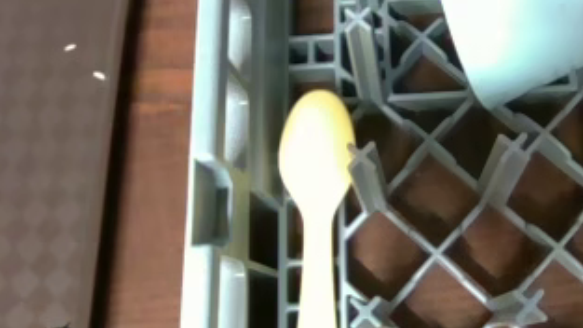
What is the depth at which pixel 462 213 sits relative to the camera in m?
0.285

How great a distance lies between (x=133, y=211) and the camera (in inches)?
12.67

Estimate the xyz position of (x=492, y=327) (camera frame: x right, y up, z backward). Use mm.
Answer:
(88, -71, -254)

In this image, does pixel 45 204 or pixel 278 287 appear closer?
pixel 278 287

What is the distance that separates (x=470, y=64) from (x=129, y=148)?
7.75 inches

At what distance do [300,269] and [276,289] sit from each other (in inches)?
0.58

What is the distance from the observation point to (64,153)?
0.336 m

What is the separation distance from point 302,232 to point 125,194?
9.8cm

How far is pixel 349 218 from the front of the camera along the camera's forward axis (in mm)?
288

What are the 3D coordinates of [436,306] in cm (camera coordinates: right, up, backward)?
(6.8, -6.6, -27.6)

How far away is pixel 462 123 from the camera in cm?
29.3

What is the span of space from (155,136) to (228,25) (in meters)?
0.113

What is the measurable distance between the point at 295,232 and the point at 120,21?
6.29 inches

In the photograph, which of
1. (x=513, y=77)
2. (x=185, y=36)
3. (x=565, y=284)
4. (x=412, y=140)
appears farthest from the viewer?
(x=185, y=36)

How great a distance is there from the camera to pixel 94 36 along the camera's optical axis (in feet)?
1.160

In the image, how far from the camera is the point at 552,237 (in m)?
0.270

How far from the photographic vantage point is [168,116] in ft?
1.094

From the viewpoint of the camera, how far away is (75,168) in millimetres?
332

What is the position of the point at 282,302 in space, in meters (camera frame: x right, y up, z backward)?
(-0.003, -0.062, -0.275)

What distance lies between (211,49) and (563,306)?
0.621ft

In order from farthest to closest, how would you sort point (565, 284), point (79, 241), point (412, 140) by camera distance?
point (79, 241)
point (412, 140)
point (565, 284)

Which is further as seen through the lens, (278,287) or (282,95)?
(282,95)

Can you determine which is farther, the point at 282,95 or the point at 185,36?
the point at 185,36
